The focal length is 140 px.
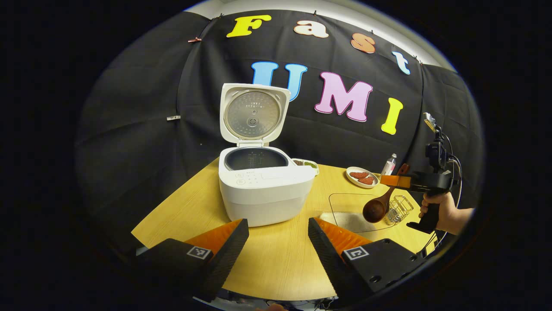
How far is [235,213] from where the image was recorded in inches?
11.81

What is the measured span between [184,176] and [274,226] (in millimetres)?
905

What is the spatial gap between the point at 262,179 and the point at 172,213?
341mm

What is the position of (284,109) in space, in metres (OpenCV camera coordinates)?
(0.030, -0.206, 0.485)

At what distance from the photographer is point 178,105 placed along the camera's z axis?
693 millimetres

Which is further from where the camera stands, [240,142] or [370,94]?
[370,94]

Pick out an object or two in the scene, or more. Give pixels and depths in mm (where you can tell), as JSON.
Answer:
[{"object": "white rice cooker", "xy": [265, 190], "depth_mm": 276}, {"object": "wooden spoon", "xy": [375, 210]}]

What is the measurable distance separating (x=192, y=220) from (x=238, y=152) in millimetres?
313

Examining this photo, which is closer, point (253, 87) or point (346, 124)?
point (253, 87)

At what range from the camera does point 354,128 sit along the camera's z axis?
767mm

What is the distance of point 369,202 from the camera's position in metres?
0.29

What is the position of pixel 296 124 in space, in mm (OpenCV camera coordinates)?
(118, -231, 798)

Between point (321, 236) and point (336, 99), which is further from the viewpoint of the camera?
point (336, 99)

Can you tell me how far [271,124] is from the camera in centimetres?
51.6

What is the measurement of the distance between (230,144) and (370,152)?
0.97m

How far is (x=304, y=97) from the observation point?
0.73 meters

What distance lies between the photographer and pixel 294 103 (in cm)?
74.8

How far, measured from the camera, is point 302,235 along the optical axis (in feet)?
1.09
